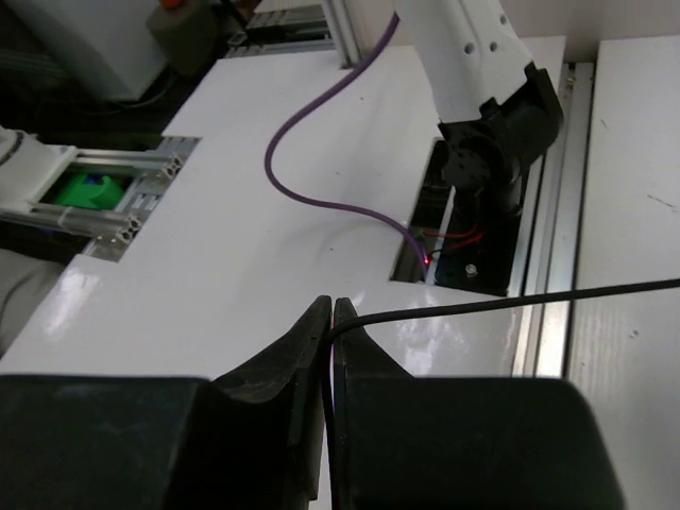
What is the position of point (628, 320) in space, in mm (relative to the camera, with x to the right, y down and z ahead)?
(232, 57, 342)

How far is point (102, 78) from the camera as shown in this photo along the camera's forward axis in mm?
2423

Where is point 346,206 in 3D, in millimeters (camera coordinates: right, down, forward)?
(-3, -54, 496)

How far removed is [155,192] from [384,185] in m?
0.362

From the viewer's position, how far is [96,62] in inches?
91.46

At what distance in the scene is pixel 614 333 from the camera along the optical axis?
0.340 meters

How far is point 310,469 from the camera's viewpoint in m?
0.071

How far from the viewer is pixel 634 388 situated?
31.5cm

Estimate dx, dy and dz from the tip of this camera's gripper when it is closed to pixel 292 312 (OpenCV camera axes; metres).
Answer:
(-0.054, 0.045, 0.292)

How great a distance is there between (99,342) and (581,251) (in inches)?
21.36

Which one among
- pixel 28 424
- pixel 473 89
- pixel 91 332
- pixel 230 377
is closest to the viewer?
pixel 28 424

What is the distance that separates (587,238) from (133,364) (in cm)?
49.4

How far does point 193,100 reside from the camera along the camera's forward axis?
0.753m

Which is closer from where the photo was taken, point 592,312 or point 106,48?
point 592,312

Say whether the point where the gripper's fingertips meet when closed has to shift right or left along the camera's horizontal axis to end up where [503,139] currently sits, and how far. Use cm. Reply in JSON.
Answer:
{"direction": "right", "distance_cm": 12.0}

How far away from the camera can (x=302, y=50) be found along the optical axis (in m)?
0.737

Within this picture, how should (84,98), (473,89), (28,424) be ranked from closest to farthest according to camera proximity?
(28,424) < (473,89) < (84,98)

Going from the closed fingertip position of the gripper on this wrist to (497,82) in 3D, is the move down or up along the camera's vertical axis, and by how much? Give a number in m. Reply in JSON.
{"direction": "up", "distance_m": 0.141}

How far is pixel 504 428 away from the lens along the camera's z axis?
3.1 centimetres

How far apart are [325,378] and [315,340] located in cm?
1.7

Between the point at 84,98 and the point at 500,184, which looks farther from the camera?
the point at 84,98

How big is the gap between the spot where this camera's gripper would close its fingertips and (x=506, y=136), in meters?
0.226

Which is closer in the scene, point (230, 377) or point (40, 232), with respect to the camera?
point (230, 377)

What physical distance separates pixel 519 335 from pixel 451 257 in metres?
0.099

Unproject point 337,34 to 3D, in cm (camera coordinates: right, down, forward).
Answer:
(-1.8, -32.7, 62.3)

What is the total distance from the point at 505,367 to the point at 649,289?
13.6 cm

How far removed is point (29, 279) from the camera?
61.6 cm
